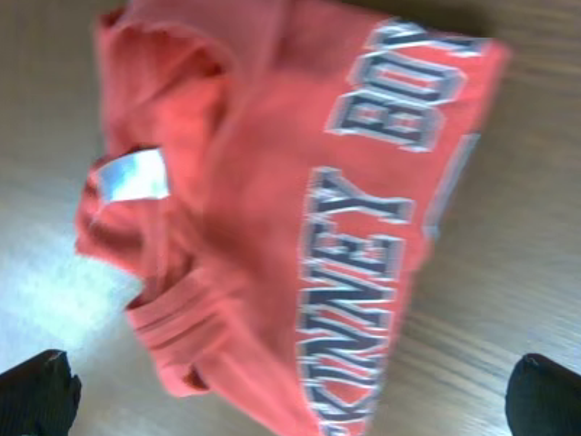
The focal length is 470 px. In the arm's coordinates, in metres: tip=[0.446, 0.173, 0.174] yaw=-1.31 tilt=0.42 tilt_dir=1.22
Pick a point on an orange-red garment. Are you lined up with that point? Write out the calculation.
Orange-red garment: at (306, 103)
Where the gripper would land: (394, 226)
Error right in the picture ≈ -0.043 m
Error up in the picture ≈ 0.057 m
Picture right, in the arm's axes = (cos(yaw), sin(yaw)) = (cos(-1.31), sin(-1.31)) = (0.258, -0.966)
Picture up, in the arm's axes = (-sin(yaw), cos(yaw)) = (0.966, 0.258)
Move = error right * picture right + error up * picture up = -0.043 * (0.258, -0.966) + 0.057 * (0.966, 0.258) = (0.044, 0.056) m
Target = tip + move = (0.446, 0.173) + (0.044, 0.056) = (0.490, 0.229) m
Distance to move = sqrt(0.044^2 + 0.056^2) = 0.071 m
Lined up (within 0.02 m)? 0.071 >= 0.02, so no
